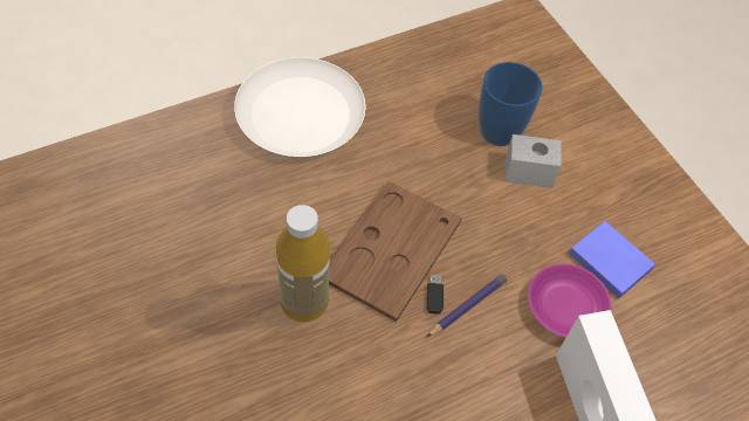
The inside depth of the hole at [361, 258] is 4 mm.
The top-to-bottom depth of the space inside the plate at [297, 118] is 17 mm.
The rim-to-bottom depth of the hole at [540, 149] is 18 mm.
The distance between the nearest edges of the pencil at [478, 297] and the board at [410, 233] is 38 mm.
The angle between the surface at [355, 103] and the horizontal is 37°.
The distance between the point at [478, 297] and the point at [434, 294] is 49 mm.
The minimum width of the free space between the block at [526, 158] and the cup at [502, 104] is 8 mm.
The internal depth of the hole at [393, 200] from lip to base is 4 mm.
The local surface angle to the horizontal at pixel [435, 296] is 1°.
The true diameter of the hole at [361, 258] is 31 mm.
